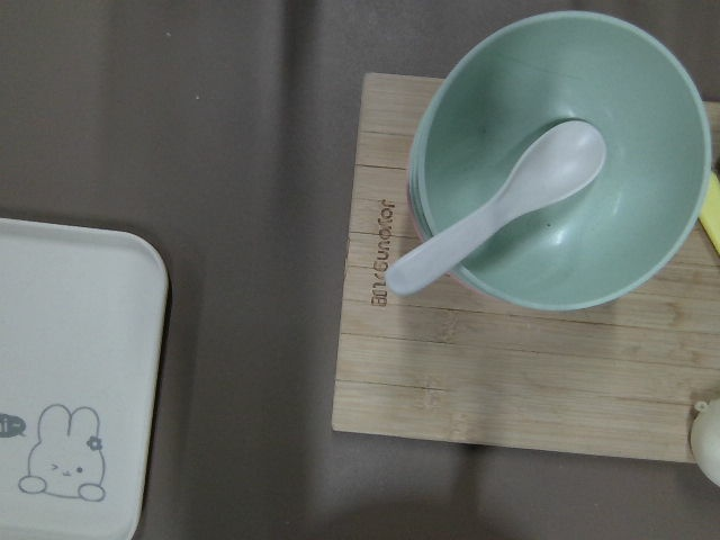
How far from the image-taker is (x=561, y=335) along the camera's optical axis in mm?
348

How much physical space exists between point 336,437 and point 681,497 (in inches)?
9.30

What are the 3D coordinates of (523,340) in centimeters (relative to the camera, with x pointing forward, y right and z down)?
(34.8, 10.8, 4.8)

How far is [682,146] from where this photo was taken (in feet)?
0.844

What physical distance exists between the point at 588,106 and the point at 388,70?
13.9 cm

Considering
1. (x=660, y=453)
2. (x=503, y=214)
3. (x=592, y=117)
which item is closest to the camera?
(x=503, y=214)

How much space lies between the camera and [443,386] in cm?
34.7

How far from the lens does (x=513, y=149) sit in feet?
0.959

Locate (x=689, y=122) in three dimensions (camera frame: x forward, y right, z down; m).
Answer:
(0.252, 0.159, -0.071)

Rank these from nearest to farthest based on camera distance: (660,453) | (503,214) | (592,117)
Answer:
(503,214) < (592,117) < (660,453)

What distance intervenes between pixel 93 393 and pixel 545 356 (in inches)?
12.07

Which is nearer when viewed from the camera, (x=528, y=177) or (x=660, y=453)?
(x=528, y=177)

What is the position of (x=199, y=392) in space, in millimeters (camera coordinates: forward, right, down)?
(355, -110, 84)

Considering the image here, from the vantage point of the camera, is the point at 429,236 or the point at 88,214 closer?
the point at 429,236

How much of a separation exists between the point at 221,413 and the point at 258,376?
0.036 meters

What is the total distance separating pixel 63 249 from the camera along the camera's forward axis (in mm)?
358

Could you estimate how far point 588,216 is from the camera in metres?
0.291

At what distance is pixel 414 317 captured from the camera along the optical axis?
1.143ft

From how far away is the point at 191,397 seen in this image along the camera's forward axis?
355 millimetres

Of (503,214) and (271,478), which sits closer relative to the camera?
(503,214)

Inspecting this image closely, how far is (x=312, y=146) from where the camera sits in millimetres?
358

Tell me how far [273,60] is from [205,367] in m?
0.217
